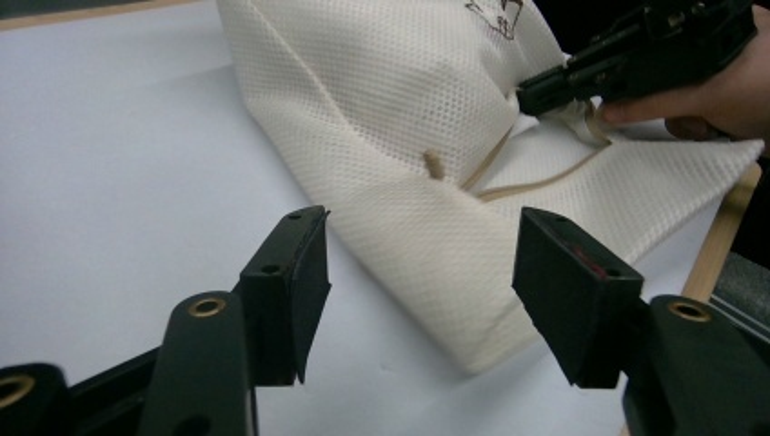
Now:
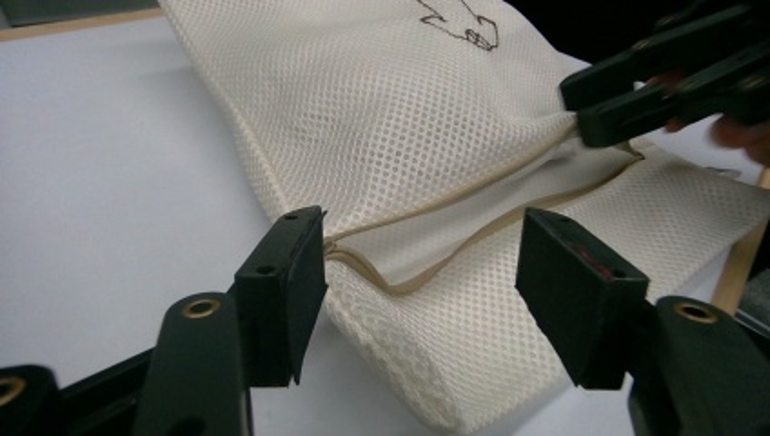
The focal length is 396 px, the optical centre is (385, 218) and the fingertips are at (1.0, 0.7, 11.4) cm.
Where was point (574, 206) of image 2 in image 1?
[560, 187]
